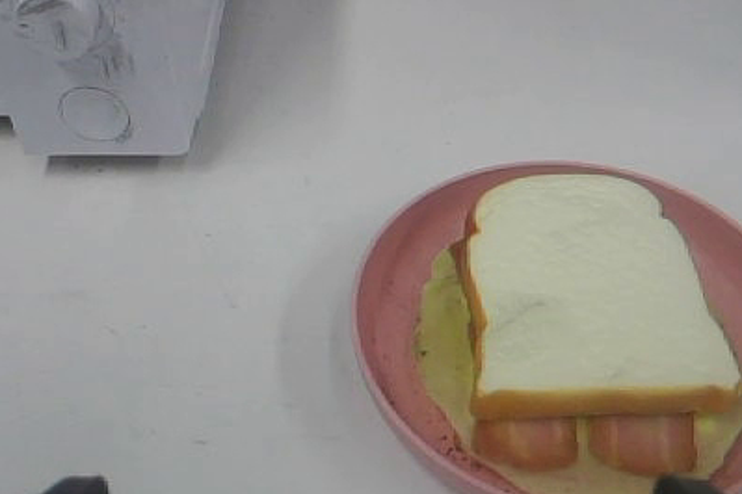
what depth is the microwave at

0.433 metres from the camera.

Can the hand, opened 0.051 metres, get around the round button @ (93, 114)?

yes

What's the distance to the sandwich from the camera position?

It's roughly 0.385 metres from the lens.

